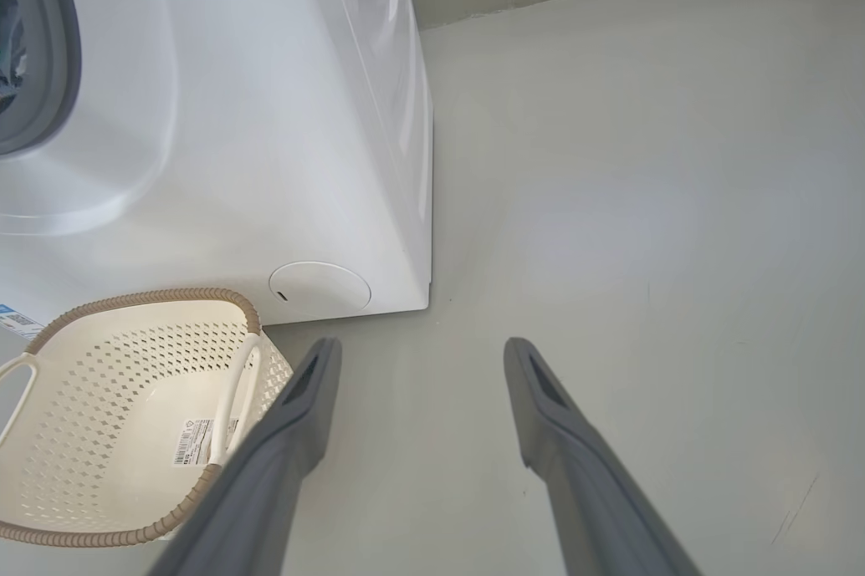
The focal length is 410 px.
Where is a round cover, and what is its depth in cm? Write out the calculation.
Pixel: (319, 286)
Edge pixels: (272, 294), (367, 284)
Span in pixels = sqrt((367 - 272)**2 + (294 - 284)**2) = 96 px
True span ~ 11.0 cm
Depth = focal length * true span / span in pixels = 410 * 11.0 / 96 = 47.0 cm
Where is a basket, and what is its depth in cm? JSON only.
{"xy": [125, 299], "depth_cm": 43.4}
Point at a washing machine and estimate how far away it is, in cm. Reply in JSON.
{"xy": [251, 150], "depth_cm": 29.6}
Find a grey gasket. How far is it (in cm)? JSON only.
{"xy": [61, 83], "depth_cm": 27.3}
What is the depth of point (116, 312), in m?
0.440
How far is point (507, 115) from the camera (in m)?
0.666
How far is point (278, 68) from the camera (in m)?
0.244
